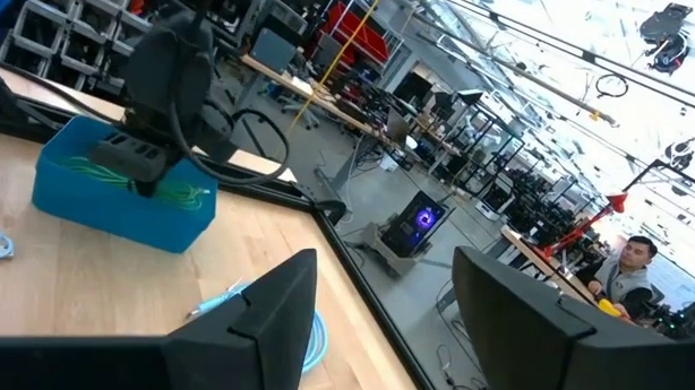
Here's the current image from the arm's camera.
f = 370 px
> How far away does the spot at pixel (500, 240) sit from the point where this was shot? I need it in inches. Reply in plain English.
I'd estimate 107.8 inches.
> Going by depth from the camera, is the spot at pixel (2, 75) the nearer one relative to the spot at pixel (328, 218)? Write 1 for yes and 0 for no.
1
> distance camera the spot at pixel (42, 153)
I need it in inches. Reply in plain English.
14.3 inches or so.
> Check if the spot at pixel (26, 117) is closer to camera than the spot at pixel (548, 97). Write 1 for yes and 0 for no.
1
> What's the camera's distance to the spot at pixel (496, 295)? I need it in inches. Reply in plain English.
3.1 inches.
